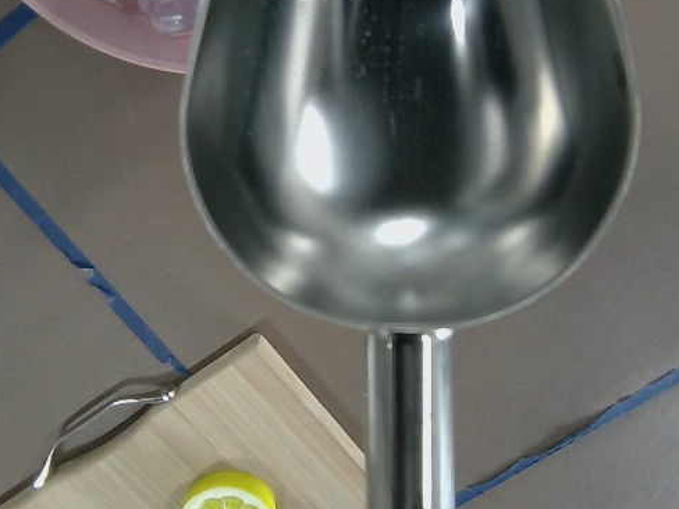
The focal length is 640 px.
(1) camera to the spot at pixel [447, 195] distance pls
Solution: It's roughly 4 inches from the lens.
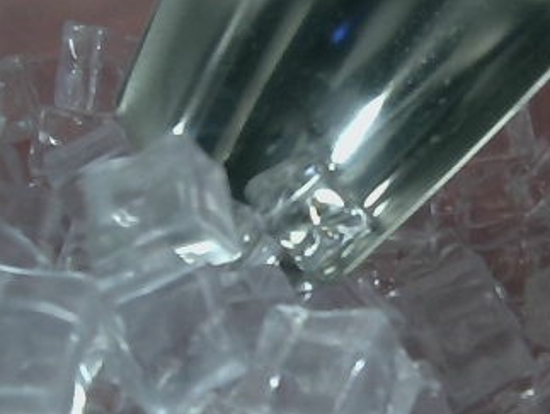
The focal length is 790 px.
(2) camera to the spot at pixel [84, 145] distance pls
Solution: It's roughly 8 inches from the lens.
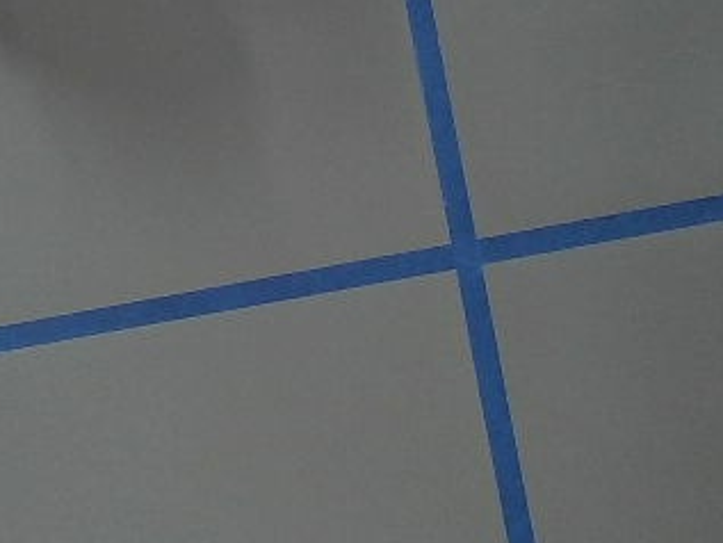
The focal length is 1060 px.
(3) camera to the spot at pixel [304, 477] distance pls
Solution: It's roughly 16 inches from the lens.
